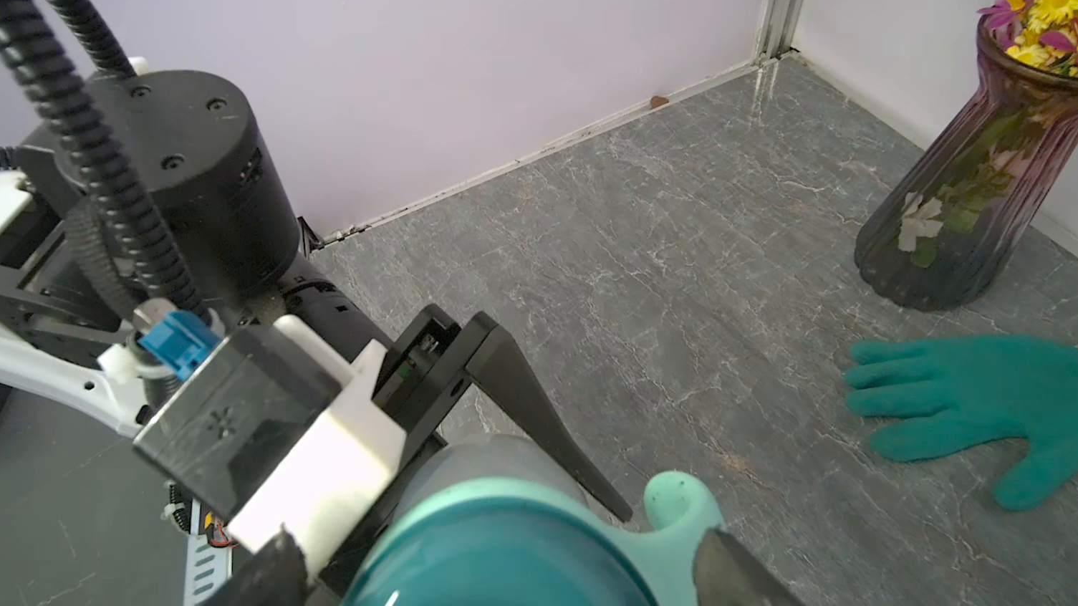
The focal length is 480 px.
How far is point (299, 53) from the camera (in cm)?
51.7
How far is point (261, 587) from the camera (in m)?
0.079
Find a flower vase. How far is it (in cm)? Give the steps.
Position in the image: (938, 238)
Edges: (913, 307), (1049, 73)
Size in the image = √((1049 − 913)² + (307 − 73)²) = 271 px
Real size ≈ 20.2 cm
Distance = focal length × real size ÷ size in the image = 480 × 20.2 ÷ 271 = 35.8 cm
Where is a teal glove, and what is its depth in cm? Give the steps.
Position in the image: (990, 387)
Edges: (1012, 336), (1012, 509)
Size in the image = 509 − 336 = 173 px
Real size ≈ 13.2 cm
Distance = focal length × real size ÷ size in the image = 480 × 13.2 ÷ 173 = 36.6 cm
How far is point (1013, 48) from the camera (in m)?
0.293
